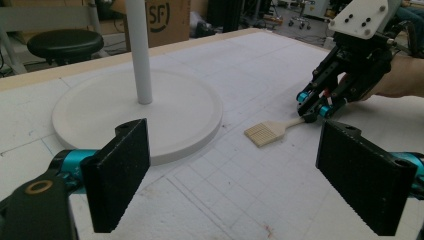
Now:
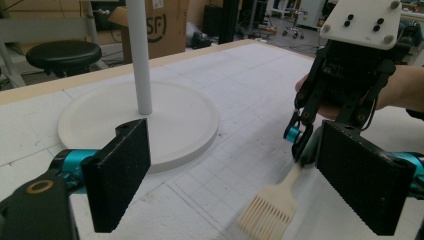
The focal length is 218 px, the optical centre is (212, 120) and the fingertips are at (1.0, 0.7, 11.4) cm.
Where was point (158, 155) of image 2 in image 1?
[158, 147]
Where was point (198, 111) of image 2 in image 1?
[201, 101]
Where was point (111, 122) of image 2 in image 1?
[109, 112]
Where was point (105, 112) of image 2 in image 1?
[103, 101]
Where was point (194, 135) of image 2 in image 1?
[196, 126]
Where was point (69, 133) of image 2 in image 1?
[64, 123]
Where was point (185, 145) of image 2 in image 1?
[186, 136]
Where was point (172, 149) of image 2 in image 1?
[173, 141]
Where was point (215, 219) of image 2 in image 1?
[218, 216]
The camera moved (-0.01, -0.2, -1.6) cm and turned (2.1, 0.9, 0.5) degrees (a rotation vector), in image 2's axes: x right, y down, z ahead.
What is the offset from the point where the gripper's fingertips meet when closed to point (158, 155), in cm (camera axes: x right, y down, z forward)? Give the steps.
Match in image 1: (158, 147)
Lens distortion: small
With the camera's turn undone = (158, 147) rotated by (-2.1, -0.9, -0.5) degrees = (154, 156)
Shift in x = 154 − 158 = -4 px, too small to triangulate
Depth by eye ≈ 23.6 cm
Right of the camera = (x − centre x) × depth ÷ focal length = (158 − 212) × 23.6 ÷ 218 = -5.8 cm
Down from the camera = (y − centre y) × depth ÷ focal length = (155 − 120) × 23.6 ÷ 218 = 3.8 cm
From the fingertips = (right, down, depth) − fingertips = (-5.8, 3.8, 23.6) − (1.0, 0.7, 11.4) = (-6.8, 3.1, 12.2) cm
Between the fingers? no
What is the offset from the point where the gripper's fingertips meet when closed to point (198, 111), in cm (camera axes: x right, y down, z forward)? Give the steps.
Match in image 1: (201, 101)
Lens distortion: small
With the camera's turn undone = (201, 101) rotated by (-2.1, -0.9, -0.5) degrees = (197, 109)
Shift in y = 109 − 111 = -2 px, too small to triangulate
Depth by eye ≈ 32.0 cm
Right of the camera = (x − centre x) × depth ÷ focal length = (198 − 212) × 32.0 ÷ 218 = -2.1 cm
Down from the camera = (y − centre y) × depth ÷ focal length = (111 − 120) × 32.0 ÷ 218 = -1.3 cm
From the fingertips = (right, down, depth) − fingertips = (-2.1, -1.3, 32.0) − (1.0, 0.7, 11.4) = (-3.1, -2.0, 20.6) cm
Between the fingers? no
